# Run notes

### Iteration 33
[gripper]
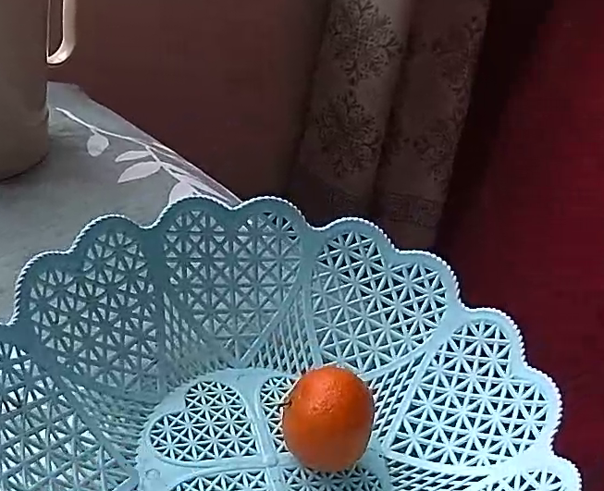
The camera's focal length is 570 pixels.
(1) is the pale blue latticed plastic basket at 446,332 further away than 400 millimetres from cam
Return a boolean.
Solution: false

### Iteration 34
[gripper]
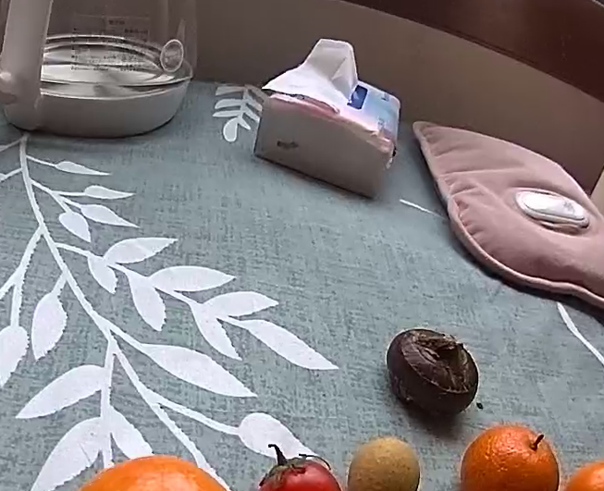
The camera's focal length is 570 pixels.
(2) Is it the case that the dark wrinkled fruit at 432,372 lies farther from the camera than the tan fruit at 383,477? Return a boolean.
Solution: true
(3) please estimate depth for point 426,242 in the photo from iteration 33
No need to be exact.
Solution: 1012 millimetres
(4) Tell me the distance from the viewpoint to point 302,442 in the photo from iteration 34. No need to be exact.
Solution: 198 millimetres
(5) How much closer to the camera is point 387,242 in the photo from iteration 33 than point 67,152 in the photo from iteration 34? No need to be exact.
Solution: 65 millimetres
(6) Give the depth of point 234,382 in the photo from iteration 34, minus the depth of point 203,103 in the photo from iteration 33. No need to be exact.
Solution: -610 millimetres
